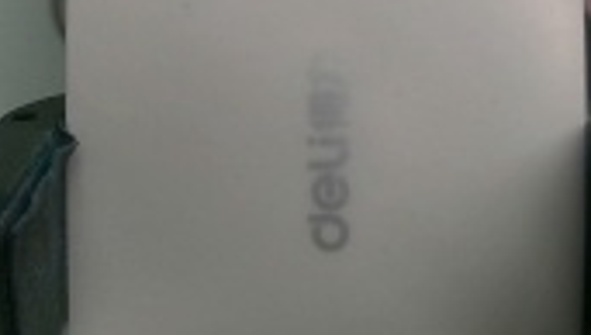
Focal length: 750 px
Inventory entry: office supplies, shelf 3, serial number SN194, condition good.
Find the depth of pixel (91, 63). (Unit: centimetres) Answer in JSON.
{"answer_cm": 9.1}

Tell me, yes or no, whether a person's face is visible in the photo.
No, there is no face visible in the photo.

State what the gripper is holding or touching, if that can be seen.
Can't tell; no gripper clearly visible

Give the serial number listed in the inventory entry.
The serial number listed is SN194.

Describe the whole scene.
A plain, pale grey surface fills most of the blurry, dim view, with the word "deli" and fainter characters printed sideways on it. At the left edge there is a bluish-grey, fabric-like shape beside something dark and rounded. The lower right of the surface falls into shadow.

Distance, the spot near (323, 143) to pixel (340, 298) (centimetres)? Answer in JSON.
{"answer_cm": 1.9}

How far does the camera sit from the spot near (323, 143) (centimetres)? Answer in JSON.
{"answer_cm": 9.2}

